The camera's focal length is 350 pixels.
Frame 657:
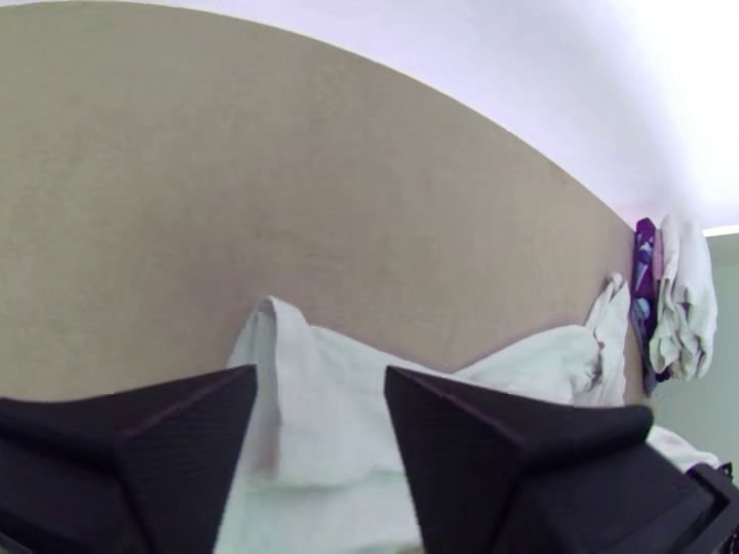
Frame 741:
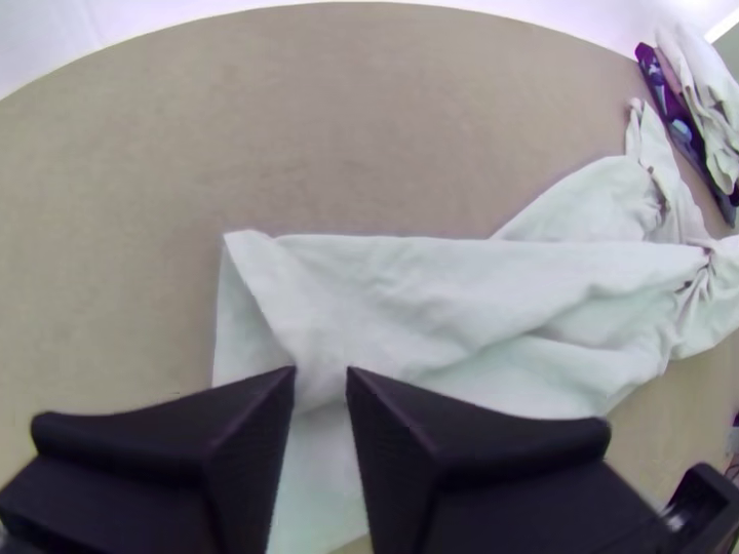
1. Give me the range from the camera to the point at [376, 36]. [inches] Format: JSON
{"result_in": 8.4}
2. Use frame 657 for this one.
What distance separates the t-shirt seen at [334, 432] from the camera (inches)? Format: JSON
{"result_in": 6.7}
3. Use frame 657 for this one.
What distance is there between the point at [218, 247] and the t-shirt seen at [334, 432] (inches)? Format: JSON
{"result_in": 4.4}
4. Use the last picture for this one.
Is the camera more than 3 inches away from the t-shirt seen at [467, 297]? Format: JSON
{"result": true}
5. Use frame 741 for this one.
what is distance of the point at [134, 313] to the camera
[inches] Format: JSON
{"result_in": 5.4}
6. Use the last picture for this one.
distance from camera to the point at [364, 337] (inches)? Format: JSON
{"result_in": 5.8}
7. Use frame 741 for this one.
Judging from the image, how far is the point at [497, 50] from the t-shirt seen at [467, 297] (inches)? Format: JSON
{"result_in": 9.3}
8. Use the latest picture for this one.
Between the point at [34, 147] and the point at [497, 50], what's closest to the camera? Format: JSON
{"result": "point at [34, 147]"}
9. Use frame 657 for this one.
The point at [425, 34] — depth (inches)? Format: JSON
{"result_in": 9.8}
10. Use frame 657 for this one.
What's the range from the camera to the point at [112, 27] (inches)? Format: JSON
{"result_in": 4.9}
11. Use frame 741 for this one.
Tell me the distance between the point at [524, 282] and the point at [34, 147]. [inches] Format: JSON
{"result_in": 11.7}
